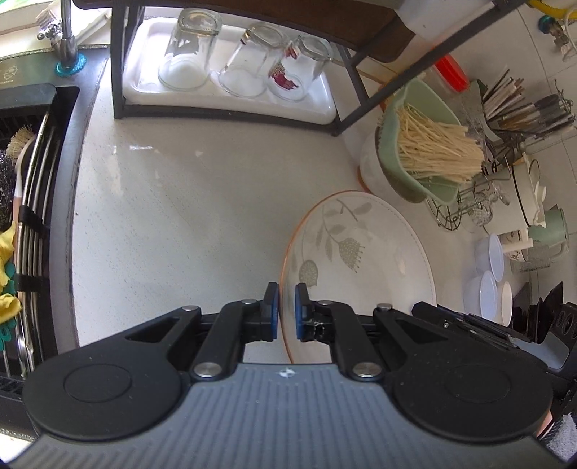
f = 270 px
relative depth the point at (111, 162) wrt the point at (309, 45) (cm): -5.0
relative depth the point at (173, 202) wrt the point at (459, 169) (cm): -4.6
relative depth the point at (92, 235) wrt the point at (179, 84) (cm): -6.2
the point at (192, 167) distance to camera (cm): 25.9
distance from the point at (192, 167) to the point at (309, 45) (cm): 19.7
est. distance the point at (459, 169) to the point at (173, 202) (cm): 33.3
